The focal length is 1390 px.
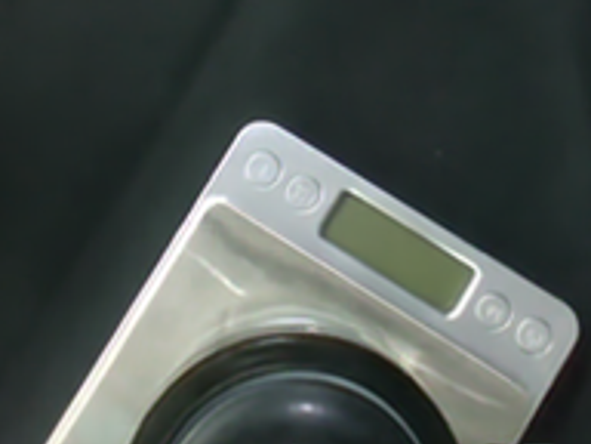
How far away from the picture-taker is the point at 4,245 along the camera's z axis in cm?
37.9

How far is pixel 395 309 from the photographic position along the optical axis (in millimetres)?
371

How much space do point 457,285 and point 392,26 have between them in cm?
7.3

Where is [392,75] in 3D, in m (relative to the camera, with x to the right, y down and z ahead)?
(0.027, -0.040, 0.380)

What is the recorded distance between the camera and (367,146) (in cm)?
38.0

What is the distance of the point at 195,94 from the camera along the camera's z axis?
1.246ft

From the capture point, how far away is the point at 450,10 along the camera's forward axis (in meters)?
0.380

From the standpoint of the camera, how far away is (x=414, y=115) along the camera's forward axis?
1.248 ft

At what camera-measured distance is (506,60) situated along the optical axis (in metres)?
0.381

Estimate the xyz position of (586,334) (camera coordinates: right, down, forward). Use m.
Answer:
(0.079, 0.030, 0.381)

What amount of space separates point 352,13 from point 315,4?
11 millimetres

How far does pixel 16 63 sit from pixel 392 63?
10.3cm

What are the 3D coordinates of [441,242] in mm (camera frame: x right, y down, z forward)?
(39, 5, 371)

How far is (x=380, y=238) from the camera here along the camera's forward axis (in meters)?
0.371

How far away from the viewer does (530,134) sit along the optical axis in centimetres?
38.1
